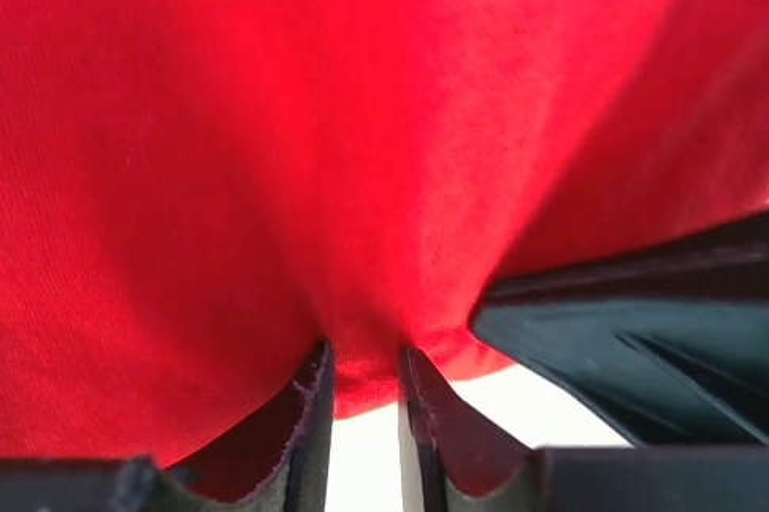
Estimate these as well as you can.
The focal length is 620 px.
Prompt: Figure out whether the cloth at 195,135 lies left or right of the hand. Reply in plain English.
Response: To bring the tool in line with the cloth at 195,135, nudge it left.

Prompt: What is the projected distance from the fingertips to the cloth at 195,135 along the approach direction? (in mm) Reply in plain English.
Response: The approach-axis offset between the TCP and the cloth at 195,135 is 13 mm.

